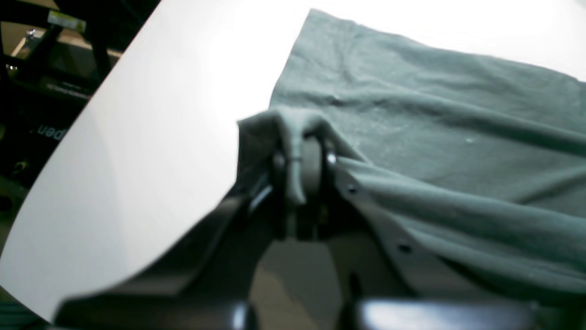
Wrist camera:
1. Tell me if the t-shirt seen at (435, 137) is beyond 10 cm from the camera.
yes
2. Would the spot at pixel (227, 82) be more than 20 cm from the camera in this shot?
yes
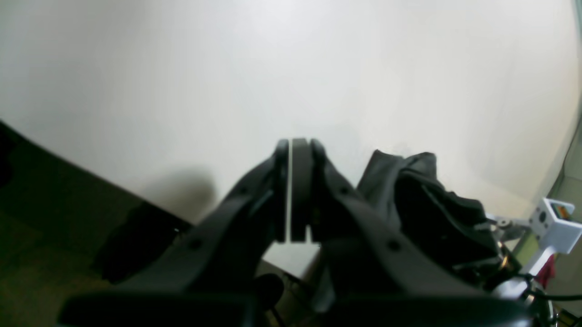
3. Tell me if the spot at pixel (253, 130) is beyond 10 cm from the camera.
yes
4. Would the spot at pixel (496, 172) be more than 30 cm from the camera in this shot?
yes
